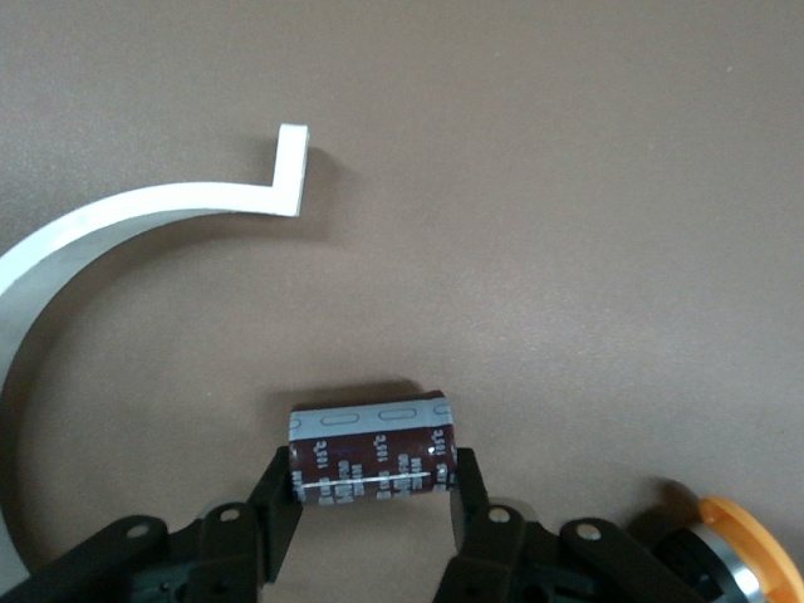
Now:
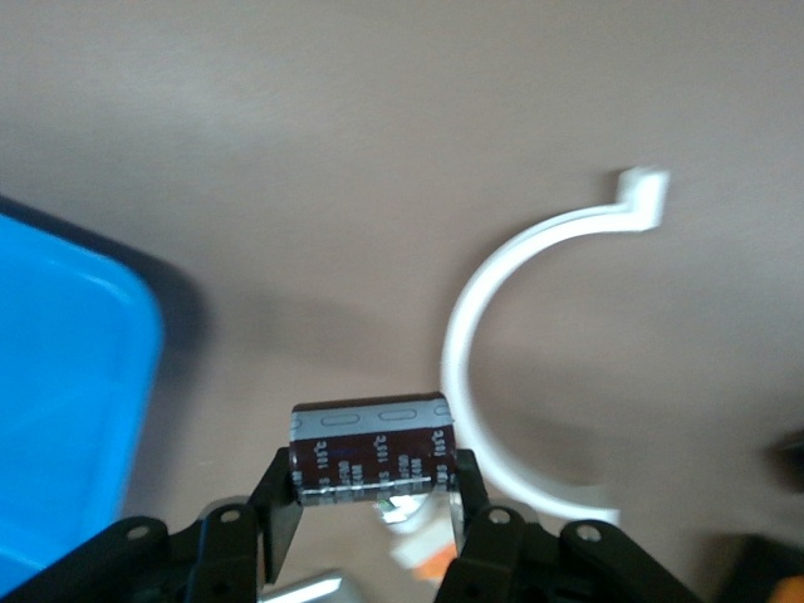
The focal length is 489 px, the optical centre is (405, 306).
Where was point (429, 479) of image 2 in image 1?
moved
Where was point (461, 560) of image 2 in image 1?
on the gripper
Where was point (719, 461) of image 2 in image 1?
out of view
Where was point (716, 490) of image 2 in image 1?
out of view
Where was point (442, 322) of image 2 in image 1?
out of view
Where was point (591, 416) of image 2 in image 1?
hidden
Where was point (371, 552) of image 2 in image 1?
out of view
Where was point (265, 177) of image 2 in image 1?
out of view
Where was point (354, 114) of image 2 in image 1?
out of view
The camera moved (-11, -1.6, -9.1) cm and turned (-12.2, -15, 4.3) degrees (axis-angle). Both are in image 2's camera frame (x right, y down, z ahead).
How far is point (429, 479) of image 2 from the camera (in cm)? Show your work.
Match in image 1: it moved, so can't triangulate
Depth ≈ 13.8 cm
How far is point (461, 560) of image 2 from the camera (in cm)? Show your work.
Match in image 1: it moves with the camera, so can't triangulate
Depth ≈ 9.2 cm
